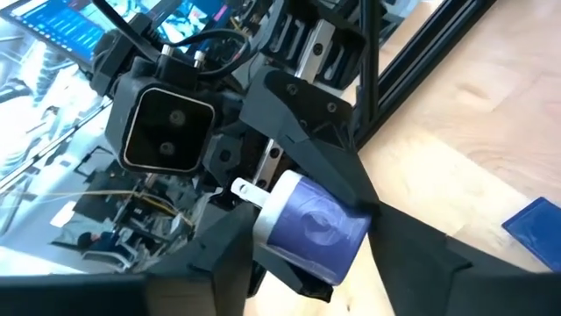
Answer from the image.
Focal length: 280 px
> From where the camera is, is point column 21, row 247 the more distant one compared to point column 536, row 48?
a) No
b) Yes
b)
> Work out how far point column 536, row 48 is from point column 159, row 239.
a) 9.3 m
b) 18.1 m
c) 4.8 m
c)
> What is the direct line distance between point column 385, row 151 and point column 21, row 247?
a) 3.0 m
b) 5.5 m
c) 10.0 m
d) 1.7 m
b)
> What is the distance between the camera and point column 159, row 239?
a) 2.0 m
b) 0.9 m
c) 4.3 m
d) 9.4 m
c)
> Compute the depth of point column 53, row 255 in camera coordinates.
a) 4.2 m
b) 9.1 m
a)
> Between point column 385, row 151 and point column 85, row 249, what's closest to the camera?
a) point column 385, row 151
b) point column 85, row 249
a)
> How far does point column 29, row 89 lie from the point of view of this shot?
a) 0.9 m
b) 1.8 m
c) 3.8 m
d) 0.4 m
c)
